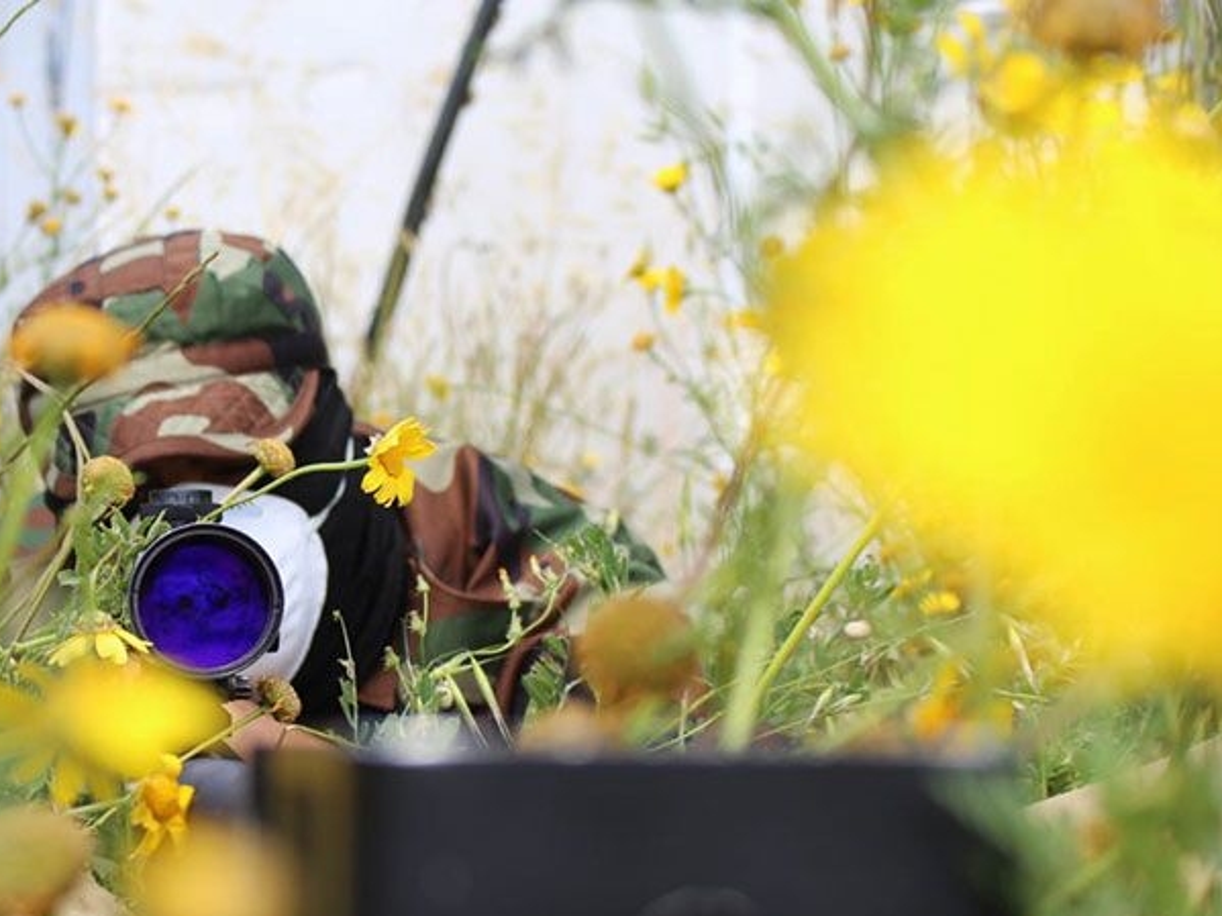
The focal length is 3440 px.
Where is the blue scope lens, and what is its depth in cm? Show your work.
Pixel: (207, 598)
Edges: (154, 541), (260, 655)
Size in the image = √((260 − 154)² + (655 − 541)²) = 156 px
Actual size ≈ 5.8 cm
Distance from the camera = focal length × actual size ÷ size in the image = 3440 × 5.8 ÷ 156 = 127.9 cm
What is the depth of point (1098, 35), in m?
0.764
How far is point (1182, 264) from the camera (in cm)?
65.6
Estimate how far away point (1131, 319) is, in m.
0.651
